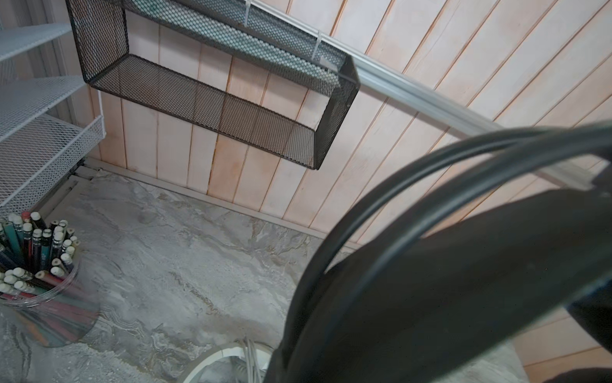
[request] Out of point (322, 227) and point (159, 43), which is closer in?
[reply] point (159, 43)
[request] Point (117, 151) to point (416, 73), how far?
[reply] 624 mm
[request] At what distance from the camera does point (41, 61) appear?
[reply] 406 mm
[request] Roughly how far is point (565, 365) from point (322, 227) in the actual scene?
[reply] 674 mm
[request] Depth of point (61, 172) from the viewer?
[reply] 354 mm
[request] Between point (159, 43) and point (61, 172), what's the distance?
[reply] 244 mm
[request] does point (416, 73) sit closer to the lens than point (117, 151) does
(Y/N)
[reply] Y
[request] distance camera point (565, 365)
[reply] 645 mm
